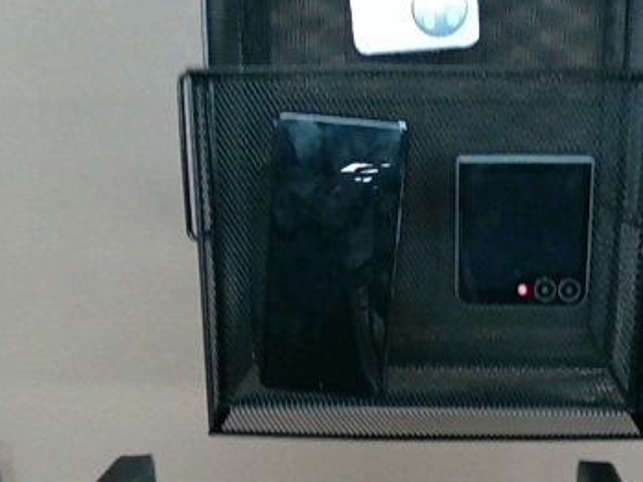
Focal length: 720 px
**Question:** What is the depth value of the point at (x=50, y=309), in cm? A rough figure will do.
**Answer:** Roughly 57 cm from the viewpoint.

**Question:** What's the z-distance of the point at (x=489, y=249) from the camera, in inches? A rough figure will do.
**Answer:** Around 15 in.

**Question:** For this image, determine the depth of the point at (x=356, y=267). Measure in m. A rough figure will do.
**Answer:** About 0.39 m from the camera.

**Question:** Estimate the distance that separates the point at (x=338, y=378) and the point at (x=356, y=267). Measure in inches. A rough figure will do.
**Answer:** Around 3 in.

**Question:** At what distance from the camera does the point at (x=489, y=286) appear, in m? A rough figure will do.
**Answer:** I'd estimate 0.38 m.

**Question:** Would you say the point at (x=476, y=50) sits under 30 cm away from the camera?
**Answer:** no

